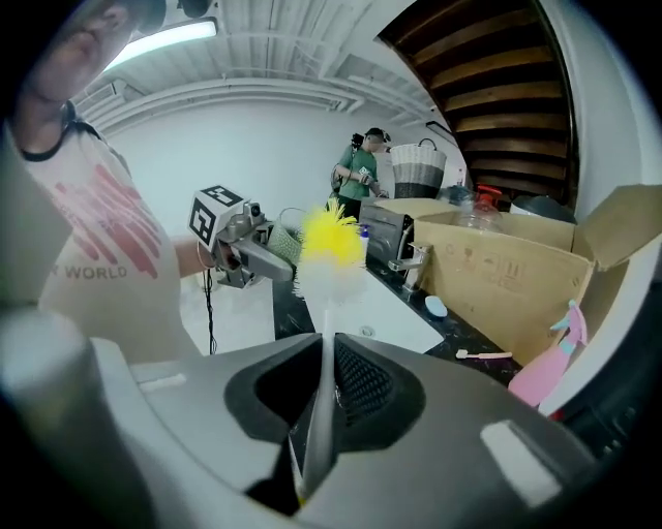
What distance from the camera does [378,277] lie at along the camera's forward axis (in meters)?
0.599

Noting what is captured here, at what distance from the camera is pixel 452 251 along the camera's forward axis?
382 millimetres

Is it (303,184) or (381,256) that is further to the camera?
(303,184)

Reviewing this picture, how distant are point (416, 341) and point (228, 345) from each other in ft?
4.735

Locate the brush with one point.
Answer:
[329,243]

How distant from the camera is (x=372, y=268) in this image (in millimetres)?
667

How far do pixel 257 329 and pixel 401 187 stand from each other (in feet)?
5.663

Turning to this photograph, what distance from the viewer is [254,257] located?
0.181 meters

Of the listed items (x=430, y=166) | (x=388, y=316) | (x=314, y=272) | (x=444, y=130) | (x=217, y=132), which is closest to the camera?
(x=314, y=272)

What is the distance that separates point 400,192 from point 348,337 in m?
1.265

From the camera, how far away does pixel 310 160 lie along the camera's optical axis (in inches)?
84.42

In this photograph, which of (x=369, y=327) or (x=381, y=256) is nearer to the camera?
(x=369, y=327)

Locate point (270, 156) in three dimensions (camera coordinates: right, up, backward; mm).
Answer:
(-890, 1501, -1984)

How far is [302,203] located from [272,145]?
99.6 cm

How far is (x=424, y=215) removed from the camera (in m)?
0.566

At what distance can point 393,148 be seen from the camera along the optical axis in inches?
40.45

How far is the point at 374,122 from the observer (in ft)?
6.914

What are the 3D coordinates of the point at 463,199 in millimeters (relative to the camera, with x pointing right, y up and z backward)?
(1239, 544, -1148)
